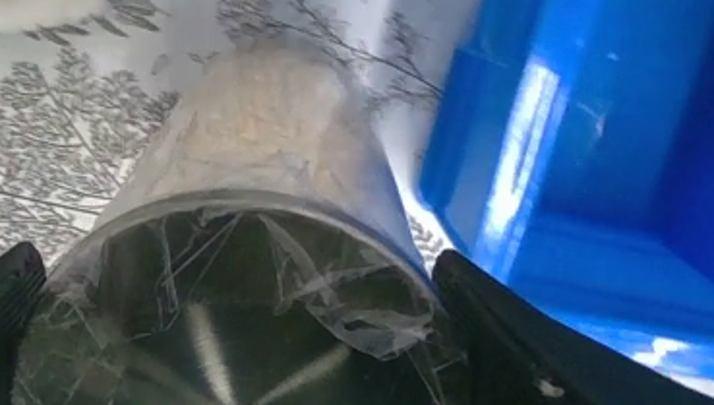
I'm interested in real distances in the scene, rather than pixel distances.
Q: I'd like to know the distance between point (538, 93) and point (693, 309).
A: Looks like 86 mm.
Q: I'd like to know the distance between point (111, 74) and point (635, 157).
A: Looks like 172 mm.
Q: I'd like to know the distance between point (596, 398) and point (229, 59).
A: Looks like 181 mm.
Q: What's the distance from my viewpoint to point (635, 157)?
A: About 282 mm.
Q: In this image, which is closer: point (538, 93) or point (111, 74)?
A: It looks like point (538, 93) is nearer.
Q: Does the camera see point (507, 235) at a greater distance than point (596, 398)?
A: Yep
